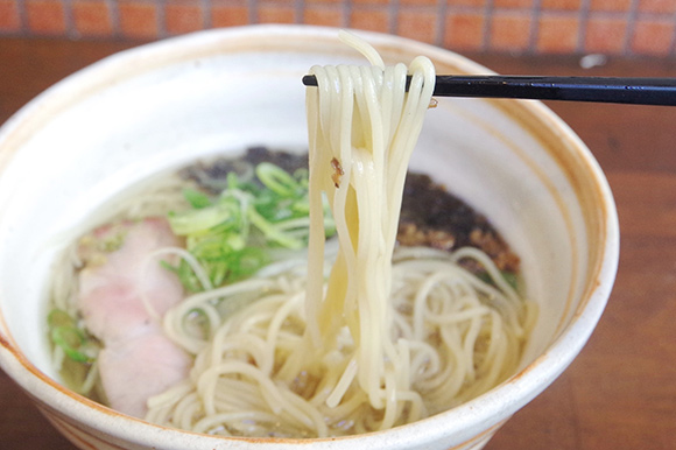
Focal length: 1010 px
[request] What's the distance to the pork slice at <132, 311> from the camera position?
[reply] Maybe 312 mm.
